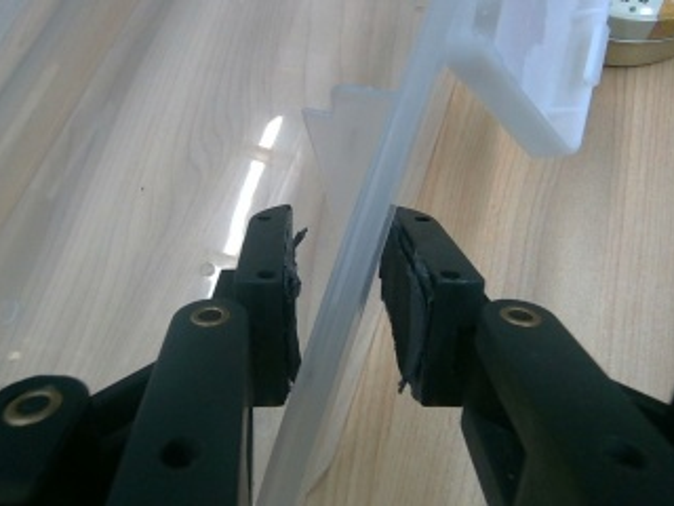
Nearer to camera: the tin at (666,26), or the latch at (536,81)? The latch sits closer.
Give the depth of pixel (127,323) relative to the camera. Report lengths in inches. Pixel (127,323) sits about 7.0 inches away.
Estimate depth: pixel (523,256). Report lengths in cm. 17.0 centimetres or so.
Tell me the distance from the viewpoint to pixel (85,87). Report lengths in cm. I'd say 22.3 centimetres.
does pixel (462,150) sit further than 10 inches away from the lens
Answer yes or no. no
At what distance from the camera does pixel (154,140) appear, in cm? It's 20.7 centimetres away.
